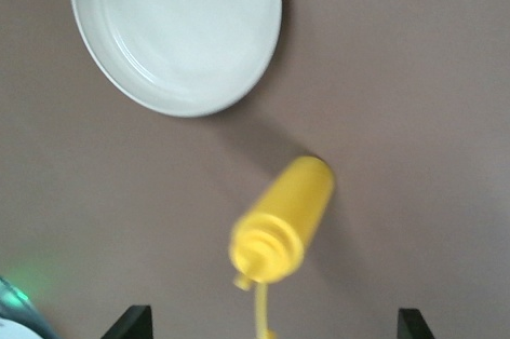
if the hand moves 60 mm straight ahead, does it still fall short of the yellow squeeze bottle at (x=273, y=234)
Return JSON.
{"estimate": true}
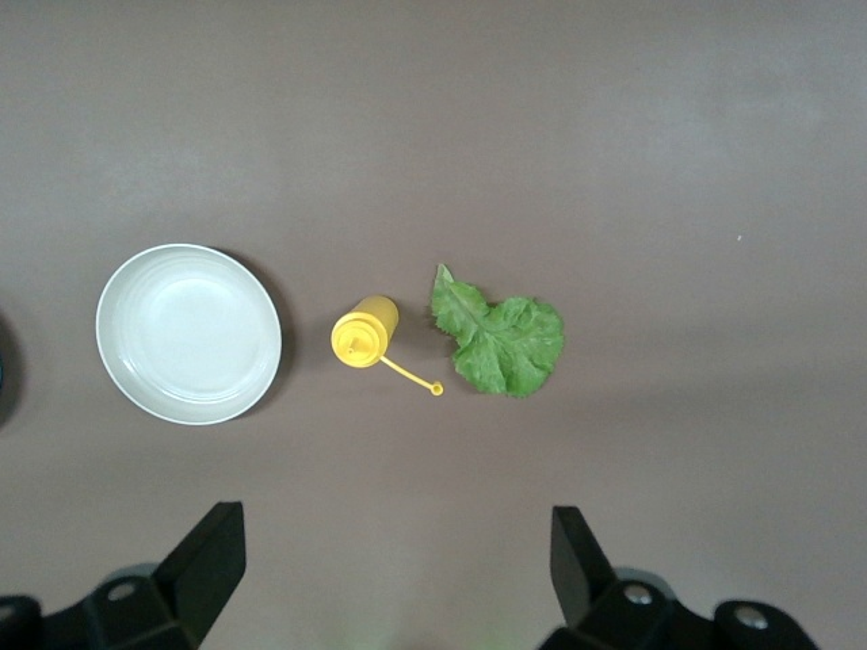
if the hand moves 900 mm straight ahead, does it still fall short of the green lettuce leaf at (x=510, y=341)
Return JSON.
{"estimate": false}
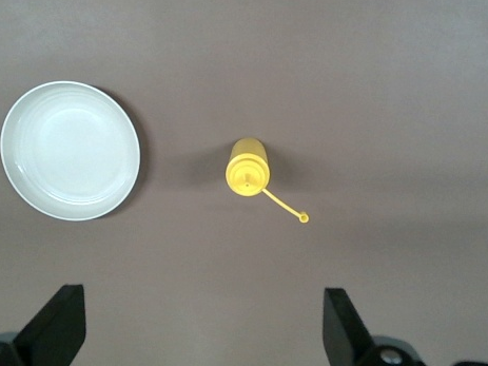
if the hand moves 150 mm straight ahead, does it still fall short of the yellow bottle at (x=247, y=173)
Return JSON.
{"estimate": true}
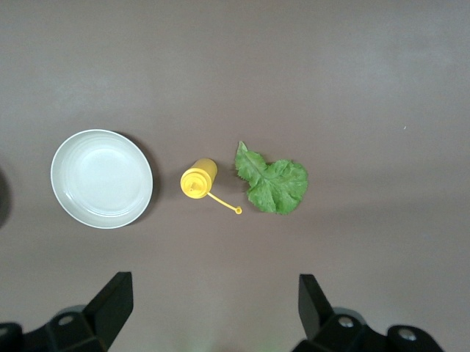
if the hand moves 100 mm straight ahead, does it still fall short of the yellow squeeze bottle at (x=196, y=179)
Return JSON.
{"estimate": true}
